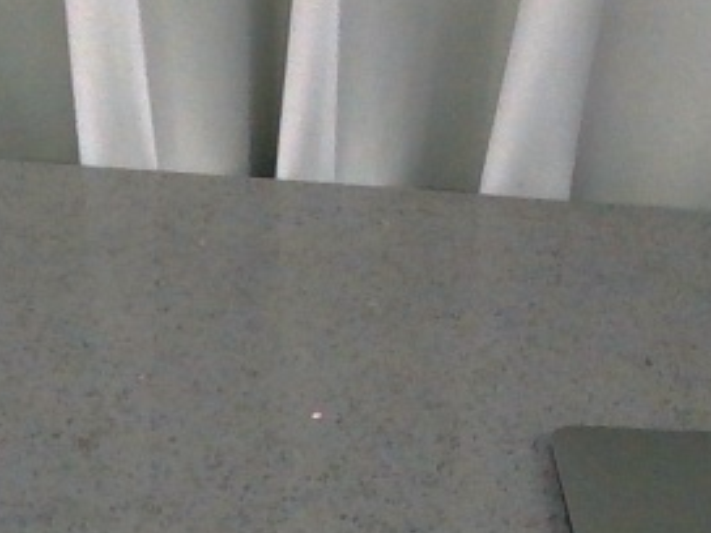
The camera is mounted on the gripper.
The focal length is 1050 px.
Depth of the surface at (50, 304) from the viewer? Answer in a sentence.
From the lens, the surface at (50, 304) is about 54.2 cm away.
closest to cam between the surface at (450, 309) and the surface at (474, 134)? Answer in a sentence.
Between the surface at (450, 309) and the surface at (474, 134), the one more in the foreground is the surface at (450, 309).
I'd like the distance from the camera to the surface at (560, 246). Answer in a sentence.
From where the picture was taken, the surface at (560, 246) is about 62.4 cm away.
Is the surface at (168, 97) farther from the camera than the surface at (90, 492), or is it the other way around? Answer in a sentence.
Between the surface at (90, 492) and the surface at (168, 97), the one that lies farther from the camera is the surface at (168, 97).
How far away from the viewer does the surface at (294, 171) sit? Answer in a sentence.
The distance from the camera to the surface at (294, 171) is 66.6 cm.
